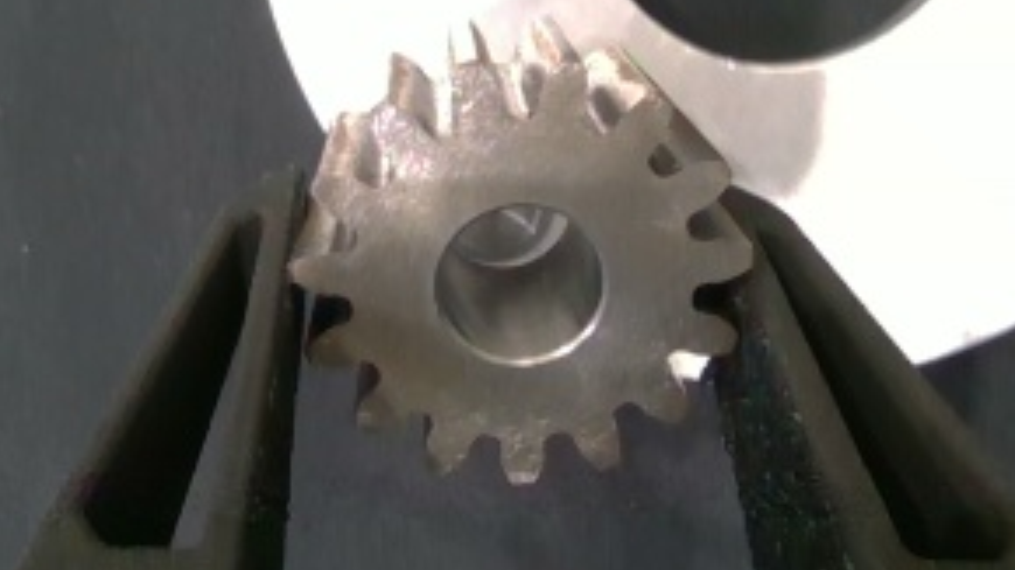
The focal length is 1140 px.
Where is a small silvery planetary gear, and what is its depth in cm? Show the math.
Pixel: (512, 319)
Edge pixels: (353, 117), (685, 412)
Size in pixels = √((685 - 353)² + (412 - 117)²) = 444 px
Real size ≈ 4.1 cm
Depth = focal length × real size / size in pixels = 1140 × 4.1 / 444 = 10.5 cm
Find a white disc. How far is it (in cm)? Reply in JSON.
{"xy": [971, 176], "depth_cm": 15.2}
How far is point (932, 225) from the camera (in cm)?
15.5
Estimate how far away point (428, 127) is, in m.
0.100
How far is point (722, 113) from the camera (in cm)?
15.3
